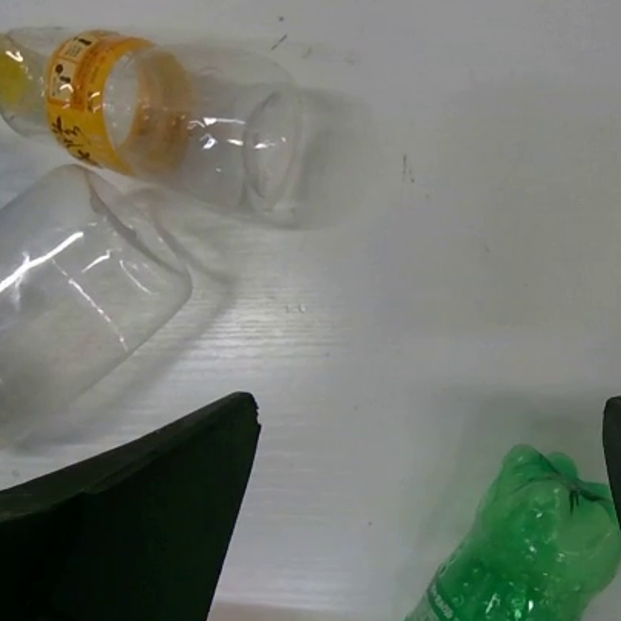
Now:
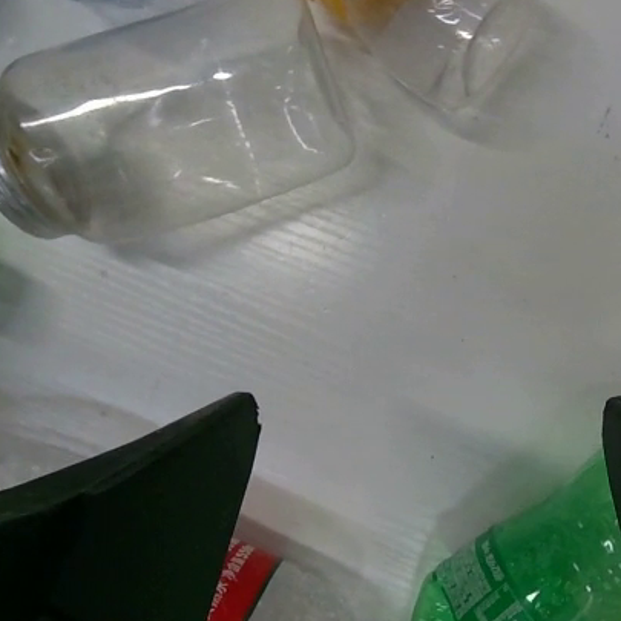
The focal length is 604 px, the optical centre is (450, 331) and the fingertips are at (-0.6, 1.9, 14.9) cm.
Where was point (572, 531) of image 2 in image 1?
[497, 548]
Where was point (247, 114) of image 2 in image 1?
[91, 284]
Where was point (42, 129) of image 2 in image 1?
out of view
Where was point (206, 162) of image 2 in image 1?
[70, 339]
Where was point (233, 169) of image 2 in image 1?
[97, 336]
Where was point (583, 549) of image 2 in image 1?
[511, 562]
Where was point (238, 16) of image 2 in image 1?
[45, 203]
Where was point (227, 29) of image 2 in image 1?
[41, 219]
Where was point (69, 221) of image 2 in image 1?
out of view
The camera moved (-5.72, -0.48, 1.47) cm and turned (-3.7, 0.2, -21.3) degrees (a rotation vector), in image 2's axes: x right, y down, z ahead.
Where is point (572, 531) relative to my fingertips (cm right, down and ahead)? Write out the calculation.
Same point in image 1: (497, 548)
Lens distortion: small
With the camera's turn undone = (497, 548) rotated by (3.7, -0.2, 21.3) degrees = (421, 508)
Shift in x = 421 − 572 = -151 px
Pixels from centre = 421 − 450 = -29 px
Depth = (focal length × move right − pixels from centre × move ahead) / shift = (604 × (-5.72) − (-29) × 1.47) / (-151) = (-3454.88 − (-42.63)) / (-151) = -3412.25 / (-151) = 22.6 cm
Right of the camera = (x − centre x) × depth / focal length = (572 − 450) × 22.6 / 604 = 4.6 cm
Down from the camera = (y − centre y) × depth / focal length = (531 − 331) × 22.6 / 604 = 7.5 cm
Offset = (right, down, depth) − fingertips = (4.6, 7.5, 22.6) − (-0.6, 1.9, 14.9) = (5.2, 5.6, 7.7) cm
Between the fingers? no
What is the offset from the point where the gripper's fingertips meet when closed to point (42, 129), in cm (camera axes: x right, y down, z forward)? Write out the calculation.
Same point in image 1: out of view, so can't triangulate
Estimated depth ≈ 20.4 cm
Right of the camera ≈ -14.0 cm
Down from the camera ≈ -6.9 cm
Offset = (right, down, depth) − fingertips = (-14.0, -6.9, 20.4) − (-0.6, 1.9, 14.9) = (-13.4, -8.8, 5.5) cm
Between the fingers? no
